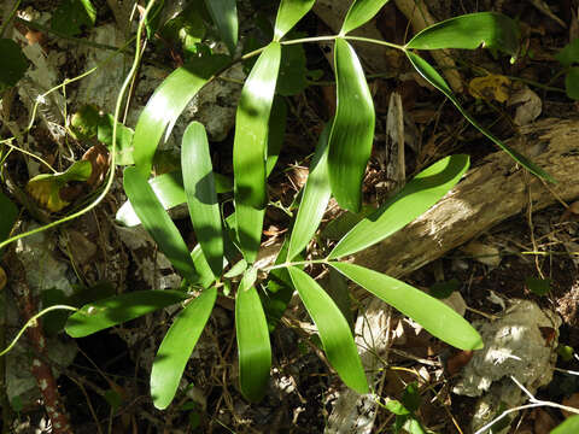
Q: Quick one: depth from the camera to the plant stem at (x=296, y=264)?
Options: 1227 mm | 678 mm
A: 678 mm
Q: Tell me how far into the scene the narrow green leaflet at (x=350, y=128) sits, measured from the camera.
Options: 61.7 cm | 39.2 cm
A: 61.7 cm
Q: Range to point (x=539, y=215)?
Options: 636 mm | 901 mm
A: 901 mm
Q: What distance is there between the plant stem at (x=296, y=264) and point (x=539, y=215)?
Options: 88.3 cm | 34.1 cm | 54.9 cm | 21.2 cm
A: 34.1 cm
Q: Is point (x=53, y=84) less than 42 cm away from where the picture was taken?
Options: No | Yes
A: No
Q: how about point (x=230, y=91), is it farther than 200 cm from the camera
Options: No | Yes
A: No
